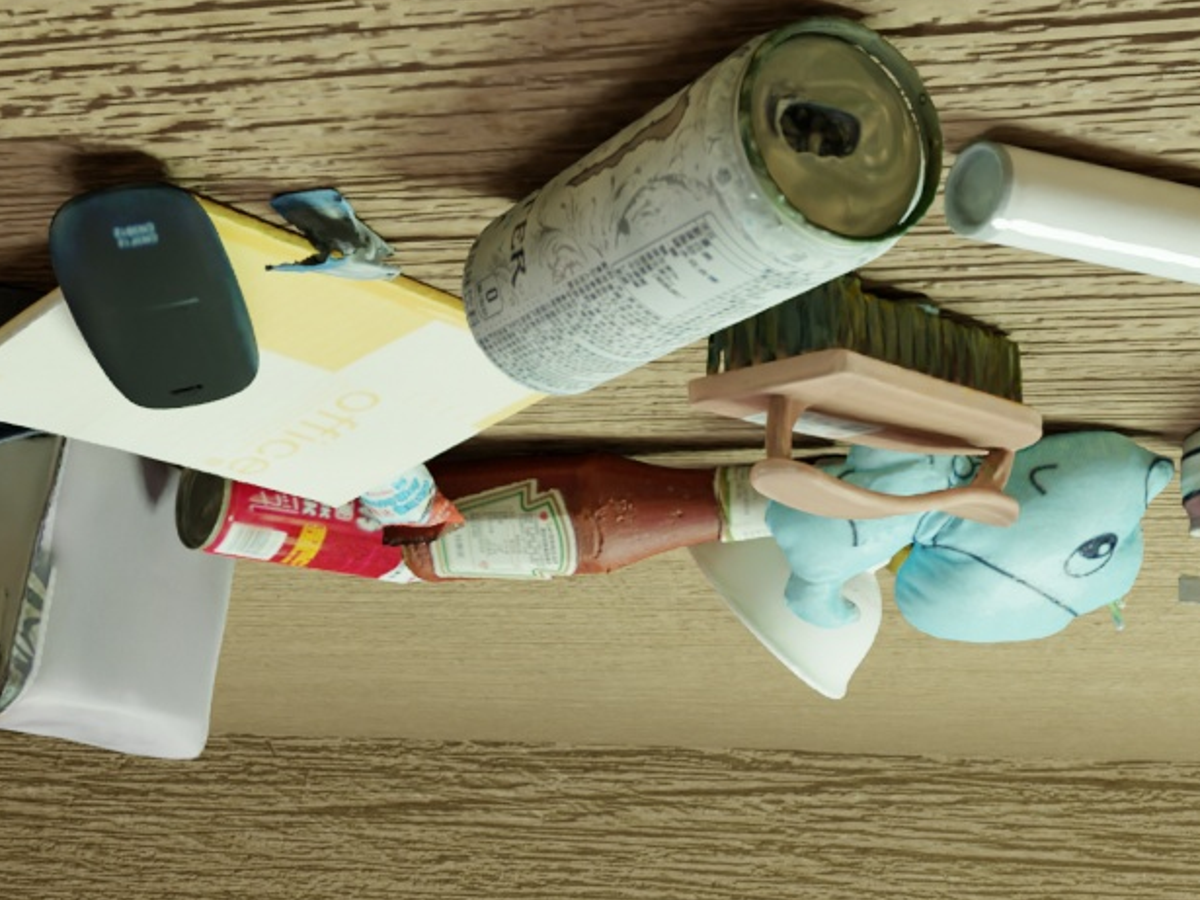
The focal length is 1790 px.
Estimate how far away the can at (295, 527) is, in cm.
88.0
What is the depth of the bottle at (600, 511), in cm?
82.5
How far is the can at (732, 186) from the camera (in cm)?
46.4
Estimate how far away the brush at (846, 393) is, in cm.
61.5
